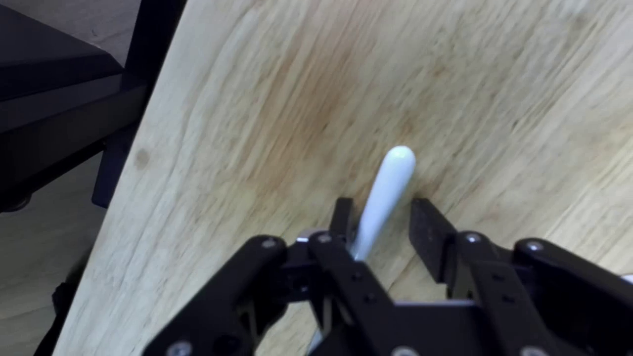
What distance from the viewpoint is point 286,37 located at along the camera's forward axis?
0.459 feet

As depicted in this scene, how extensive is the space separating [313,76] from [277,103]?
1.8 cm

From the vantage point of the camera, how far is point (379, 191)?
0.16 meters

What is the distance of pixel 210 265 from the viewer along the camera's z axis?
17.8 cm

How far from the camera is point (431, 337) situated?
83 millimetres

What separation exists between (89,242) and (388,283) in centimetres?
101.3

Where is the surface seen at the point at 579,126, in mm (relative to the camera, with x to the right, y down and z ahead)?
(114, -24, 159)

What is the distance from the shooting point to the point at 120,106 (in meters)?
0.66

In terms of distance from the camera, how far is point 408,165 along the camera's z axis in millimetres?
155

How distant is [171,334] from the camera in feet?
0.27

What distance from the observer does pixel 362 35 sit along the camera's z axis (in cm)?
14.1

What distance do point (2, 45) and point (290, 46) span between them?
636mm

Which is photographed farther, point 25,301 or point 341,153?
point 25,301

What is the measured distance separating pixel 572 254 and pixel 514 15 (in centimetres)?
9.1

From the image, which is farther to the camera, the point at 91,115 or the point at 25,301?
the point at 25,301

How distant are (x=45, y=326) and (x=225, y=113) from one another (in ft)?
4.14

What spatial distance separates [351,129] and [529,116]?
77 mm

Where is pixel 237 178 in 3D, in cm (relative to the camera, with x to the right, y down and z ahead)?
(-3.6, -0.1, 16.1)

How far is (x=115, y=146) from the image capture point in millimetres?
837

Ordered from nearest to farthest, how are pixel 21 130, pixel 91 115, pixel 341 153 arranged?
pixel 341 153, pixel 21 130, pixel 91 115

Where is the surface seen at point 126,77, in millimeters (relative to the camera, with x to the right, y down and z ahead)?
(-388, -209, 735)

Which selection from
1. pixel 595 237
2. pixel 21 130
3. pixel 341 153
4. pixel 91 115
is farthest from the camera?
pixel 91 115

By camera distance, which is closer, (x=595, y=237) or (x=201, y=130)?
(x=201, y=130)
